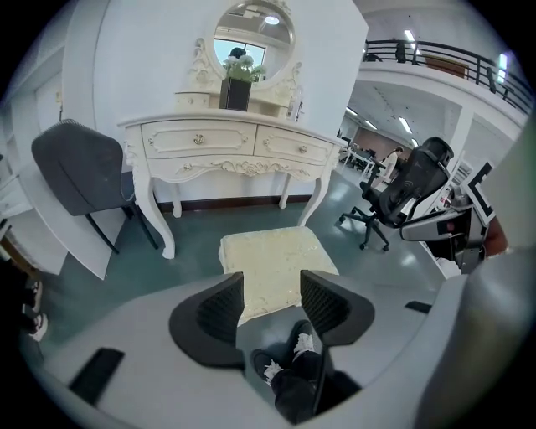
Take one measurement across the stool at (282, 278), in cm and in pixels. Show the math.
True span ~ 26.6 cm
Opposite edges: (267, 229), (291, 306)
Span in the image = sqrt((291 - 267)**2 + (306 - 229)**2) = 81 px
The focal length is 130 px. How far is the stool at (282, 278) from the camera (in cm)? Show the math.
Depth = focal length * true span / span in the image = 130 * 26.6 / 81 = 42.7 cm
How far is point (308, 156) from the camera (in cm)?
57.0
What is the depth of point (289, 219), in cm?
120.4
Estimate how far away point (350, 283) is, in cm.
6.4
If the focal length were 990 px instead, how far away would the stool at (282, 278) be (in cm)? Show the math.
Depth = focal length * true span / span in the image = 990 * 26.6 / 81 = 325.1 cm
